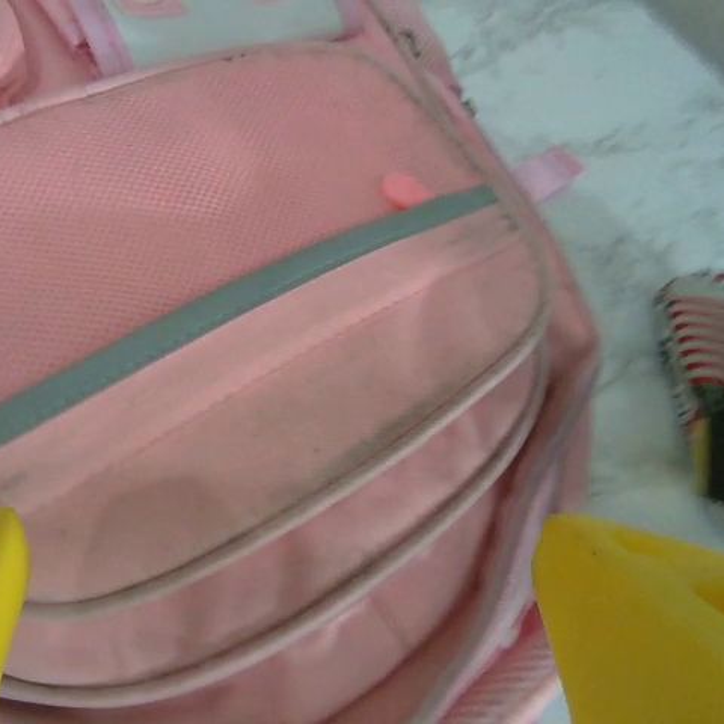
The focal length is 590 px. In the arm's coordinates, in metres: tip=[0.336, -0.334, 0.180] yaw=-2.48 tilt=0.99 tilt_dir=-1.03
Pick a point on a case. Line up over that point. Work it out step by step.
Case: pixel (705, 362)
Where the gripper would land: (234, 586)
Error right in the image: about 0.248 m
Error up in the image: about 0.124 m
Image right, in the arm's axes = (cos(yaw), sin(yaw)) = (cos(-2.48), sin(-2.48)) = (-0.789, -0.614)
Image up, in the arm's axes = (-sin(yaw), cos(yaw)) = (0.614, -0.789)
Move = error right * image right + error up * image up = 0.248 * (-0.789, -0.614) + 0.124 * (0.614, -0.789) = (-0.120, -0.250) m
New position = tip + move = (0.336, -0.334) + (-0.120, -0.250) = (0.216, -0.584) m
Distance to move = sqrt((-0.120)^2 + (-0.250)^2) = 0.277 m
Already lined up (within 0.02 m)? 0.277 >= 0.02, so no
